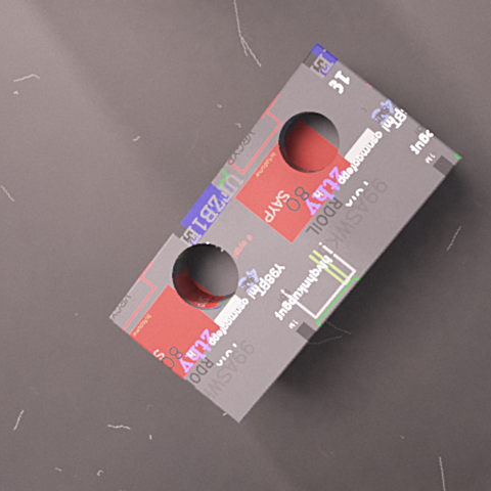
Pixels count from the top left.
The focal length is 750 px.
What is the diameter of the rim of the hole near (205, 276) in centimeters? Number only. 2.0
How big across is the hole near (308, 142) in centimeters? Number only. 1.7
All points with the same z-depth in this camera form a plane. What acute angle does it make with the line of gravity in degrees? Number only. 77
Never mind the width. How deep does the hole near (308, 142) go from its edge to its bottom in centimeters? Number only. 1.5
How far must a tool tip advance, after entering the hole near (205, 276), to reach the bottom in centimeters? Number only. 2.0
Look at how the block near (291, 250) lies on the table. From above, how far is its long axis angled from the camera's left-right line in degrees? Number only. 52
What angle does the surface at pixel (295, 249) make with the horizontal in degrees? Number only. 0
